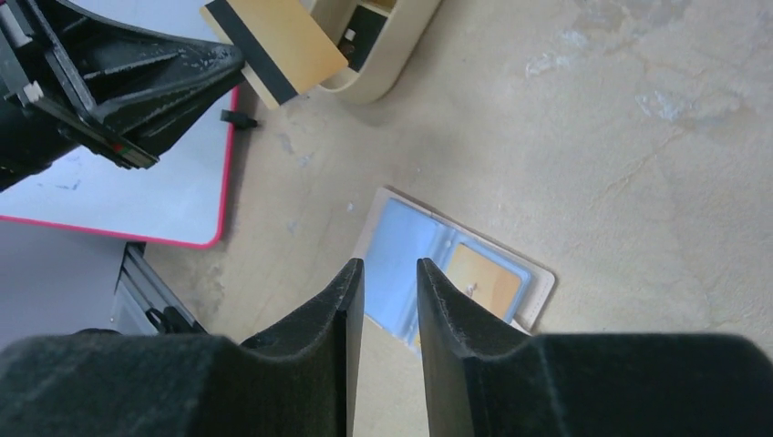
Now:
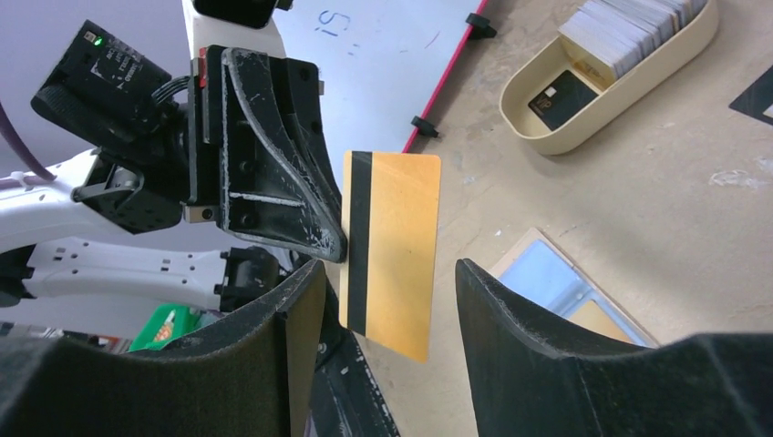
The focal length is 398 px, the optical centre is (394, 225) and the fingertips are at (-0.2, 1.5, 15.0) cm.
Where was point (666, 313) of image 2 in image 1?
[534, 227]
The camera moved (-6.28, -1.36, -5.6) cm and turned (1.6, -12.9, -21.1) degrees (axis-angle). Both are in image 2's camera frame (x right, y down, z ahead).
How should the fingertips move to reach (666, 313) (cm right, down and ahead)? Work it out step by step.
Match in image 1: (534, 227)
Lens distortion: small, but the parallax is too slight for a reliable depth
Depth by eye ≈ 28.8 cm
Right of the camera ≈ 20.1 cm
Down from the camera ≈ 6.5 cm
From the fingertips = (right, down, depth) - fingertips = (20.1, 6.5, 28.8) - (-0.2, 1.5, 15.0) = (20.3, 5.0, 13.8) cm
Between the fingers? no
